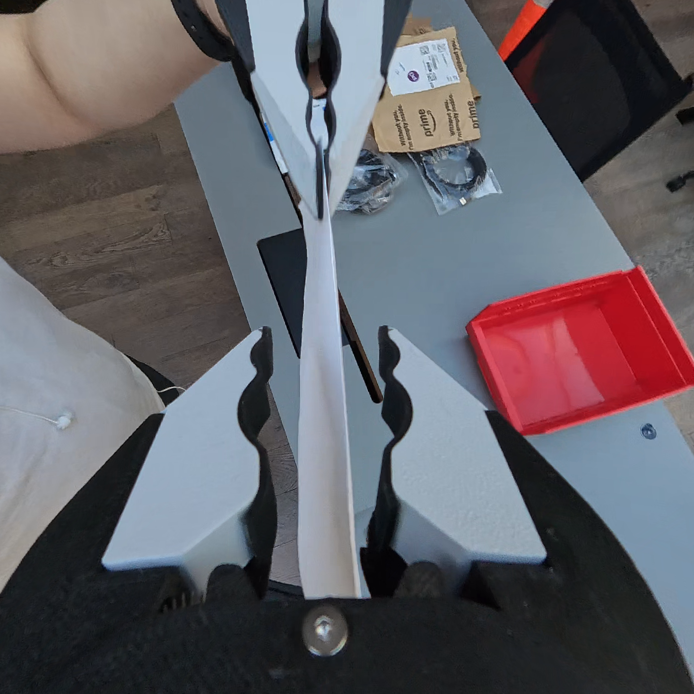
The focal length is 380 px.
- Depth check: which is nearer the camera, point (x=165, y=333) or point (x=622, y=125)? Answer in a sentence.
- Between point (x=165, y=333) and point (x=622, y=125), the one that comes first in depth is point (x=622, y=125).
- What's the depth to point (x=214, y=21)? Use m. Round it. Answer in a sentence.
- The distance from the camera to point (x=214, y=21) is 0.26 m.
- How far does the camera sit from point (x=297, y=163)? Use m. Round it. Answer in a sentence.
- The distance from the camera to point (x=297, y=163) is 0.18 m.
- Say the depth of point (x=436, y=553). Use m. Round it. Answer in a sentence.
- Point (x=436, y=553) is at a depth of 0.06 m.
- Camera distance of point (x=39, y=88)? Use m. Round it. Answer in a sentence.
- From the viewpoint of this photo, point (x=39, y=88) is 0.33 m away.
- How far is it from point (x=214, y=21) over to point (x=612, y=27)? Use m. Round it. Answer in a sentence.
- Point (x=214, y=21) and point (x=612, y=27) are 1.01 m apart.
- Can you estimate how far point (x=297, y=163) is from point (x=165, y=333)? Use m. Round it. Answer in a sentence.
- The distance separating point (x=165, y=333) and point (x=297, y=163) is roughly 1.56 m.
